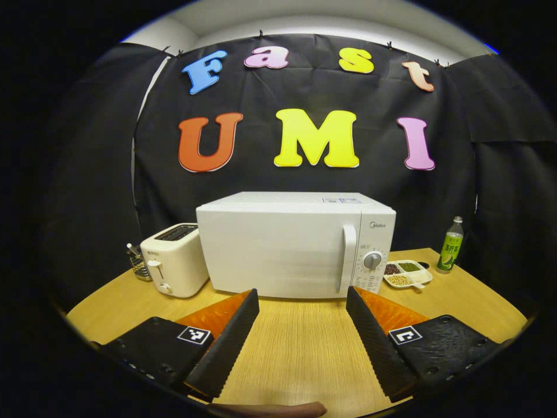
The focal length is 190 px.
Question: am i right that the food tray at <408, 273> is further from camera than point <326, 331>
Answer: yes

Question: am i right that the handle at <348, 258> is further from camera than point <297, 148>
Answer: no

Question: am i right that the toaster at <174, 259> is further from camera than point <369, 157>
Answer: no

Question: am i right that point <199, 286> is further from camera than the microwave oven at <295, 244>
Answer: yes

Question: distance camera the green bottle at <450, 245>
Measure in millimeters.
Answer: 366 mm

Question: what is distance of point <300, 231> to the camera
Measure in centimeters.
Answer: 34.1 cm

